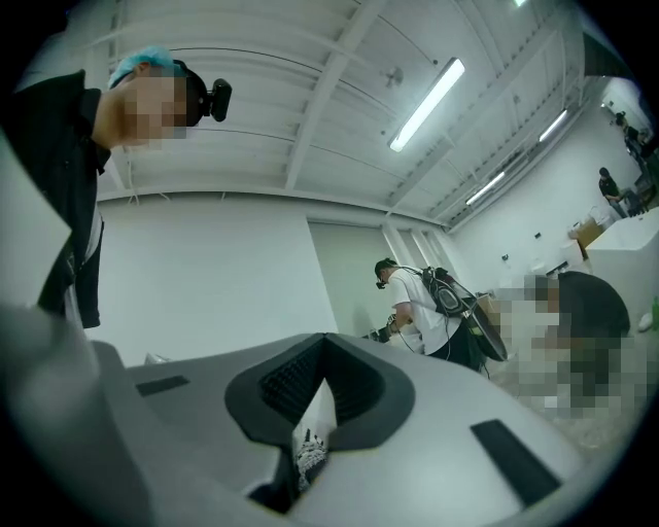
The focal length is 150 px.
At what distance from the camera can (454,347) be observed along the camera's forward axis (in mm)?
726

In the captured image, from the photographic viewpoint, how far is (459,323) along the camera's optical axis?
74.2cm

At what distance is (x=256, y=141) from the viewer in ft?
3.972

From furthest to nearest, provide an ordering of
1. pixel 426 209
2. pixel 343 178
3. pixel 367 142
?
pixel 426 209 > pixel 343 178 > pixel 367 142

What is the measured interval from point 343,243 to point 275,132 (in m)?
1.555

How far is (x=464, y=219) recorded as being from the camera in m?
3.482

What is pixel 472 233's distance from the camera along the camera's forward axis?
344.0 centimetres

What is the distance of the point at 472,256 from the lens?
3.468 metres

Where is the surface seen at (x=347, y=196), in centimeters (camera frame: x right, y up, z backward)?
(26.1, 94.4, -217.9)

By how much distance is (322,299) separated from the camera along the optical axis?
4.633ft

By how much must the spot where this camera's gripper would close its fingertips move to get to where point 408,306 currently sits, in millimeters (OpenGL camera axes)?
(525, -252, -833)

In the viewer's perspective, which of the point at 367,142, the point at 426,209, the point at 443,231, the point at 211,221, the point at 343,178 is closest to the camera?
the point at 211,221

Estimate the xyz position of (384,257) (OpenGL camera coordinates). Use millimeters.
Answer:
(873, 36, -2394)

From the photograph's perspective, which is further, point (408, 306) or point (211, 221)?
point (211, 221)

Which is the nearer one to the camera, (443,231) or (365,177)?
(365,177)

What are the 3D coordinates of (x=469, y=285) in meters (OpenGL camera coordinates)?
(3.464, -0.636, -3.078)

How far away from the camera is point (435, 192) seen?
272.9 centimetres

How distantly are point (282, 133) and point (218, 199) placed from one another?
3.175 feet

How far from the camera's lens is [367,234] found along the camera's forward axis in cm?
249.9

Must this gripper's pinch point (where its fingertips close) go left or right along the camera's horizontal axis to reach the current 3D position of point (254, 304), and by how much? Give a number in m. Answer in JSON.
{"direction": "left", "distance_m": 0.588}

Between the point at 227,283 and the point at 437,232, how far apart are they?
449.7 centimetres

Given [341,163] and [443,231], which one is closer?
[341,163]

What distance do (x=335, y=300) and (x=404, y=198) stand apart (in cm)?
202.7

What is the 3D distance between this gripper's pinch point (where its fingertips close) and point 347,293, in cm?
173.5

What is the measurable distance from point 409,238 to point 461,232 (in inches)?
90.55

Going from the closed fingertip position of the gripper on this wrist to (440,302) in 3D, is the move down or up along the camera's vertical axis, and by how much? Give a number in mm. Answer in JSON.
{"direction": "down", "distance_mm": 211}

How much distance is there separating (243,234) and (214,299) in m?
0.661
